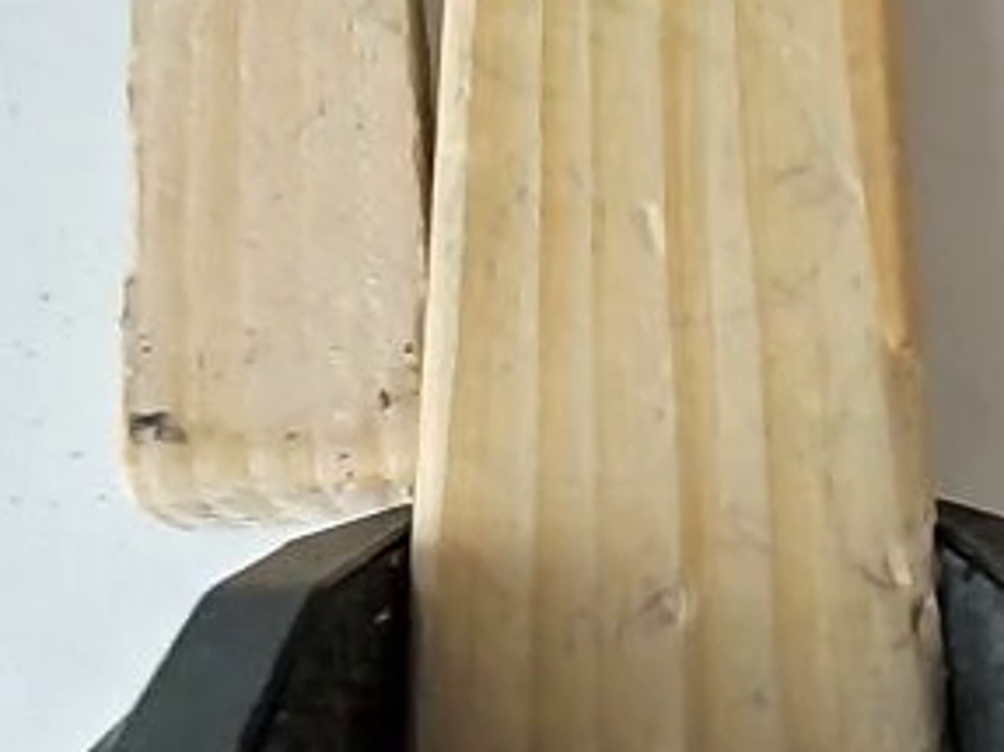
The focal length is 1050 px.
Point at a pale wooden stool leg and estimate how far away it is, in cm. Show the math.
Position in the image: (662, 428)
Edge pixels: (428, 314), (911, 314)
Size in pixels = 911 - 428 = 483 px
Physical size ≈ 4.0 cm
Depth = focal length · physical size / size in pixels = 1050 · 4.0 / 483 = 8.7 cm
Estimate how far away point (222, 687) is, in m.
0.065
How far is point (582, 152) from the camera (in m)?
0.092
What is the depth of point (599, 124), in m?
0.093
